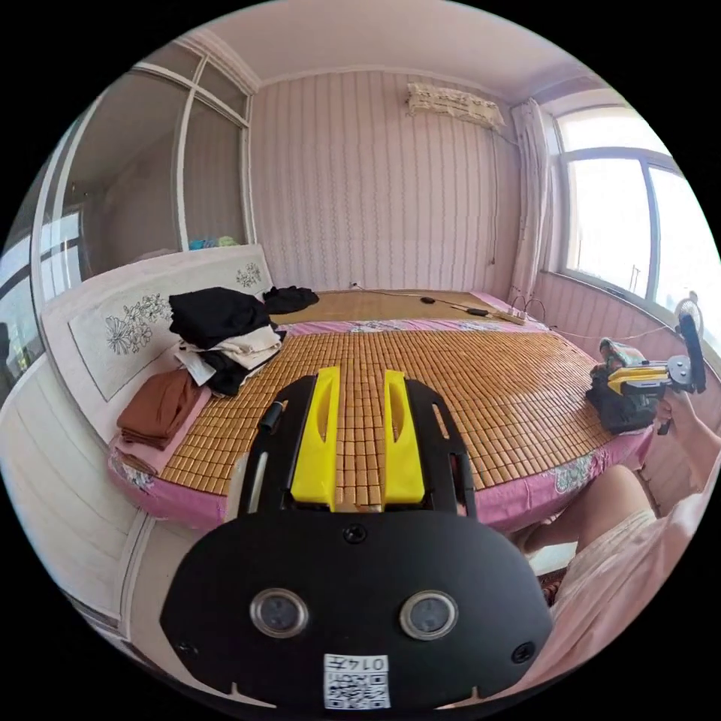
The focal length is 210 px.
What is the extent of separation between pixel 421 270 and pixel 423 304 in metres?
0.720

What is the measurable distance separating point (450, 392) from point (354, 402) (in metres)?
0.316

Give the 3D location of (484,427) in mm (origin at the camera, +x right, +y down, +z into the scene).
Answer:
(332, 162, 514)

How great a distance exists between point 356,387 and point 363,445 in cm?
24.0

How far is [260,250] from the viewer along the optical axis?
1.826m

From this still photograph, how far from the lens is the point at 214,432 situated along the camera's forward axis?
0.503 m

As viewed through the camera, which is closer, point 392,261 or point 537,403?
point 537,403

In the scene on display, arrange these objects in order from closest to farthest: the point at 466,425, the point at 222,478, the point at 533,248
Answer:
the point at 222,478 → the point at 466,425 → the point at 533,248

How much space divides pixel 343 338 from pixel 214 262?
1100 millimetres

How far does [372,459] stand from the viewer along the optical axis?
0.464 metres

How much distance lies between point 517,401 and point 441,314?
913mm

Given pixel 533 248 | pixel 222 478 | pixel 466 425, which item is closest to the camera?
pixel 222 478

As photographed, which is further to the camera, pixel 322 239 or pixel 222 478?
pixel 322 239

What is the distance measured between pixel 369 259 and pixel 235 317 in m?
1.786

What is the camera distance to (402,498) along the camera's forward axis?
6.0 centimetres

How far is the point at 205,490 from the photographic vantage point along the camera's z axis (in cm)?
35.0

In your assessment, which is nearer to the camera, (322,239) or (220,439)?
(220,439)

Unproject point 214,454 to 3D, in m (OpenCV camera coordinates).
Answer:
(-0.382, 0.220, 0.438)

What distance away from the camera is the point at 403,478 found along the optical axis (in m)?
0.066

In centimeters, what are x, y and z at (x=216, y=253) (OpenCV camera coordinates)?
(-104.1, -81.3, 115.5)

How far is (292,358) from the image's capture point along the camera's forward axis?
34.31 inches

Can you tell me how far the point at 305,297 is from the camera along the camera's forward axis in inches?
68.47

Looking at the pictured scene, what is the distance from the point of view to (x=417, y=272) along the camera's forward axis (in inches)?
81.25
